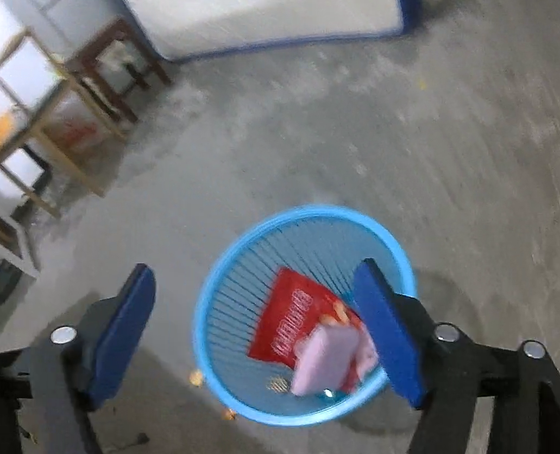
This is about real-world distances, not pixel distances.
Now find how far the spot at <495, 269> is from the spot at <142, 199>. About 37.1 inches
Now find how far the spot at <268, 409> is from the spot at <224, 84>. About 45.1 inches
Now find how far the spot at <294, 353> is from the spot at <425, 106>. About 23.0 inches
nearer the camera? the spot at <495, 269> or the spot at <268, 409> The spot at <268, 409>
